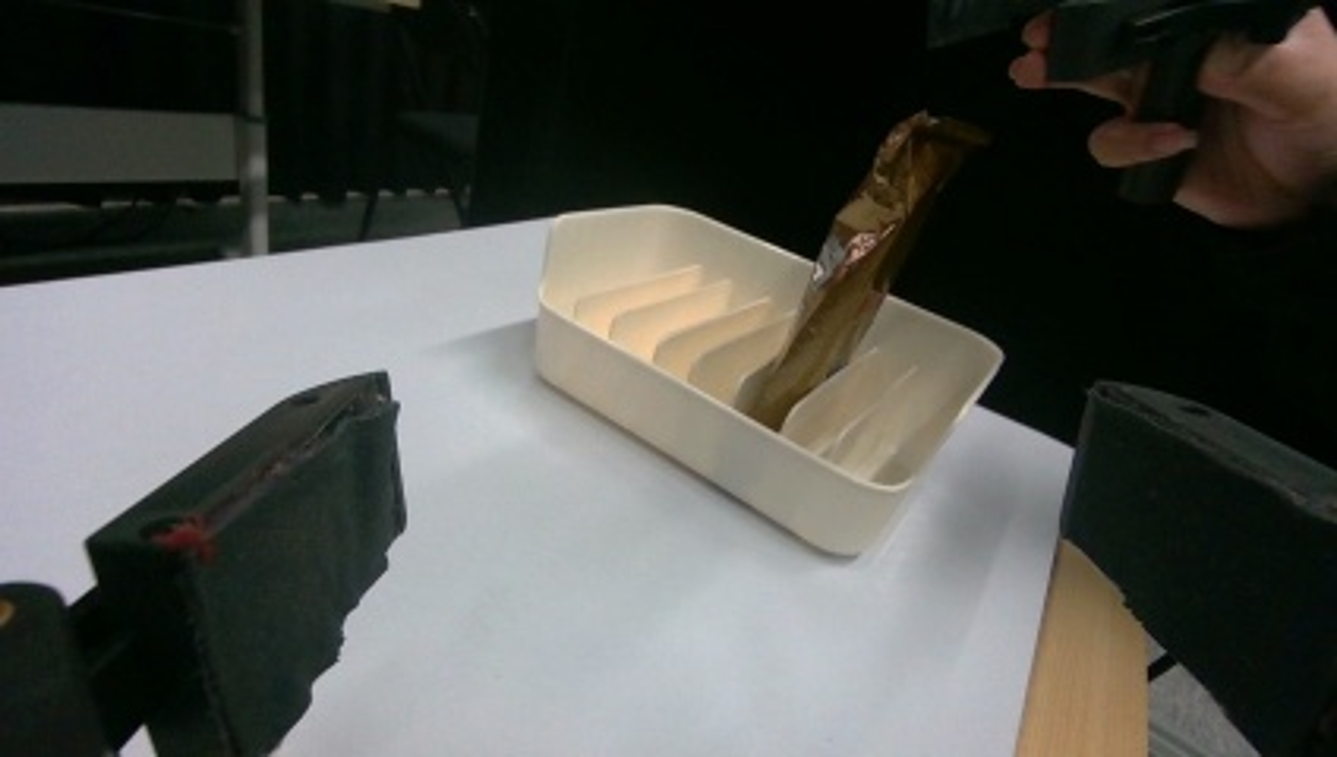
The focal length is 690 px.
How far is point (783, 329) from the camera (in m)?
0.413
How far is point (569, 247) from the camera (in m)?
0.396
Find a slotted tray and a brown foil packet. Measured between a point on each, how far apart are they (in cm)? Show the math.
Slotted tray: pixel (679, 405), depth ~ 33.8 cm
Brown foil packet: pixel (852, 269), depth ~ 30.7 cm
Offset across the image ~ 9.9 cm
Depth offset = 33.8 - 30.7 = 3.1 cm
Distance = sqrt(offset across the image**2 + depth offset**2) = sqrt(9.9**2 + 3.1**2) = 10.4 cm
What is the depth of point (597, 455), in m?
0.354
